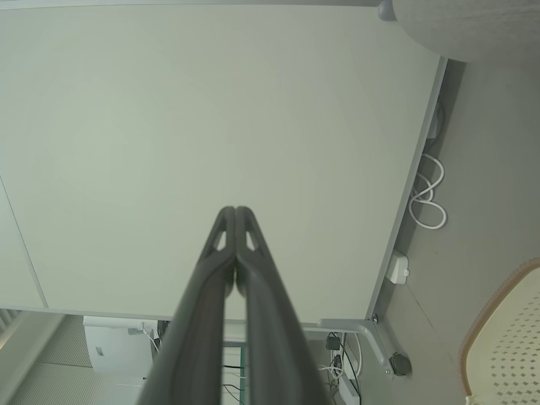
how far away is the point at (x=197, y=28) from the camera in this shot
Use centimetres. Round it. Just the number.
59
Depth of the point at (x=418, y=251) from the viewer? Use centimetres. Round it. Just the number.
88
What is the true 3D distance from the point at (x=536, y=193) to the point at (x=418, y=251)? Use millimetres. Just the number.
389
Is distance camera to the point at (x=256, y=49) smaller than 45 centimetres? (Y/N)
N
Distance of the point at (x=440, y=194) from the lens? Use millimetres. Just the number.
795
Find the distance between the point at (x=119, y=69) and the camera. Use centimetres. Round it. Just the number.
61
